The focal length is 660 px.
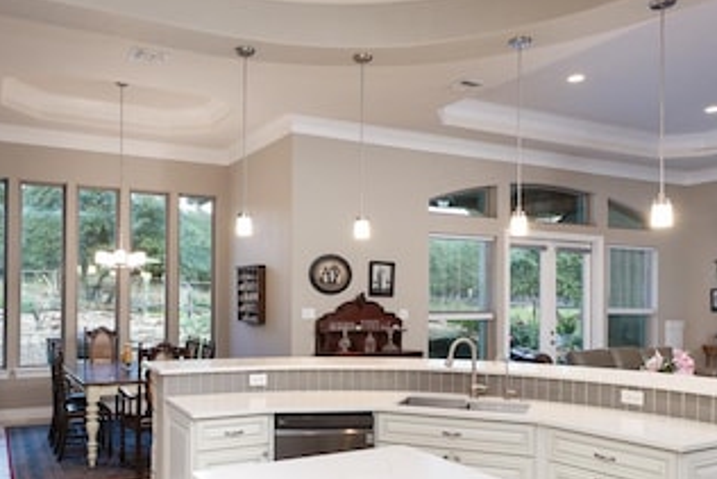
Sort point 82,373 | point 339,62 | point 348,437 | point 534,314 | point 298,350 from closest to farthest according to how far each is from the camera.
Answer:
point 348,437 < point 339,62 < point 82,373 < point 298,350 < point 534,314

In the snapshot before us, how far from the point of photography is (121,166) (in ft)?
25.5

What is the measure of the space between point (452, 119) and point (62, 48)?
3.80m

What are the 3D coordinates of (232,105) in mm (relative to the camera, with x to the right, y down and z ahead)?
(-1267, -1303, 6605)

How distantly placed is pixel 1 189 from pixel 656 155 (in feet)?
25.7

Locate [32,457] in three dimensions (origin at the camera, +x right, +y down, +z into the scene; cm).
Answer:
(-292, 195, 556)

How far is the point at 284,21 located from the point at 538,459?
3016 mm

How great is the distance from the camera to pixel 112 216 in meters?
7.74

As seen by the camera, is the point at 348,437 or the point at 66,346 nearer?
the point at 348,437

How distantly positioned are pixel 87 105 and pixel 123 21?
3.42 m

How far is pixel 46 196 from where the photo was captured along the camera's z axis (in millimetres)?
7396

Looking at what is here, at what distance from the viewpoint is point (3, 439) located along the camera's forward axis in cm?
629

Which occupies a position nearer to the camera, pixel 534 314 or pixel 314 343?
pixel 314 343

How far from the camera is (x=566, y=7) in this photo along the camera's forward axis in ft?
13.2

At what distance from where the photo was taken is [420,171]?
7.61 meters

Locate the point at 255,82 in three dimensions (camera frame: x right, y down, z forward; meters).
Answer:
(-0.91, -1.34, 5.82)

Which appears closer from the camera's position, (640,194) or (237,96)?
(237,96)

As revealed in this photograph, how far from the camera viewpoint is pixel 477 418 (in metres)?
3.51

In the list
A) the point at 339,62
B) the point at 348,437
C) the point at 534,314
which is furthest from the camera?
the point at 534,314

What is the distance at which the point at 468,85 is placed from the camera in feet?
19.3

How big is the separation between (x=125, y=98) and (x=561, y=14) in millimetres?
4509

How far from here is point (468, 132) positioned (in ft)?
24.5

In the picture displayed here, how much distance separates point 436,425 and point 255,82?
350 cm
